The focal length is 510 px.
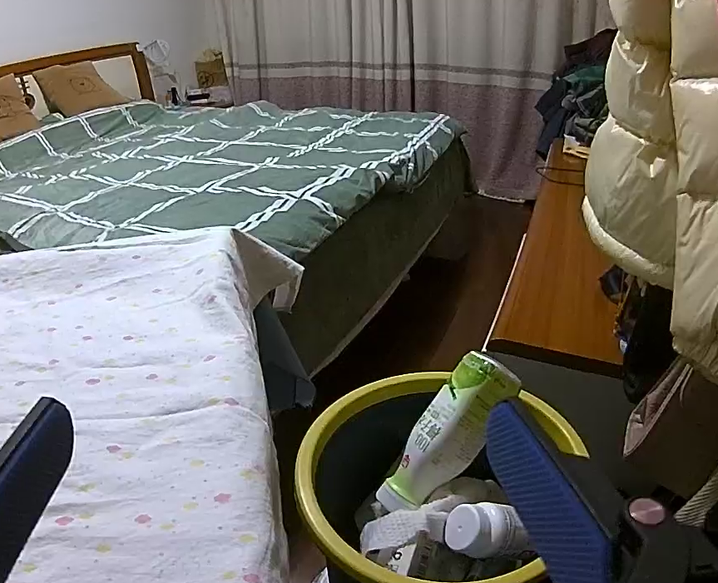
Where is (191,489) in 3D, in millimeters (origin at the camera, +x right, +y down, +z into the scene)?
(-100, 125, 288)

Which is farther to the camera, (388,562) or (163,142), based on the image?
(163,142)

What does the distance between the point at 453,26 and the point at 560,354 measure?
2633 mm

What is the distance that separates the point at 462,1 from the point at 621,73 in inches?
108.52

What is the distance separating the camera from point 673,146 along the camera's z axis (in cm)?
35.7

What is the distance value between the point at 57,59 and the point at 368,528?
3.065 meters

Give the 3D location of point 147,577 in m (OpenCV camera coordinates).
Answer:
(-0.107, 0.157, 0.227)

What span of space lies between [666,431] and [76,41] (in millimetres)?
3311

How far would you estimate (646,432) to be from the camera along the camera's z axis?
400 mm

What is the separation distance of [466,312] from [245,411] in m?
1.721

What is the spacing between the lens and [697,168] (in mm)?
306

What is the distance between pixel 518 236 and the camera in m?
2.610

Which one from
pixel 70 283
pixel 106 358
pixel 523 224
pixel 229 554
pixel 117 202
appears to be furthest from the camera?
pixel 523 224

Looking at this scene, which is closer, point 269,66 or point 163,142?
point 163,142

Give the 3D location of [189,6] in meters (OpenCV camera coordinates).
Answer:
(-1.201, -2.124, 3.214)

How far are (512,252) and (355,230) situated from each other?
1.377 m

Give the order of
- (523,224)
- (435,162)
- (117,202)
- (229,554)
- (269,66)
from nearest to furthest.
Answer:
1. (229,554)
2. (117,202)
3. (435,162)
4. (523,224)
5. (269,66)

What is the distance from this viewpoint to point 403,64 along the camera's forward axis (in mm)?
2955

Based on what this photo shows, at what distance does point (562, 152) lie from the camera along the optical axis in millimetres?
1794

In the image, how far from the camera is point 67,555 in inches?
9.01

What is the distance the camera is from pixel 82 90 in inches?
95.22

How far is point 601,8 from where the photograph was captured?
94.42 inches

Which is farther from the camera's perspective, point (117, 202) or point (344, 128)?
point (344, 128)
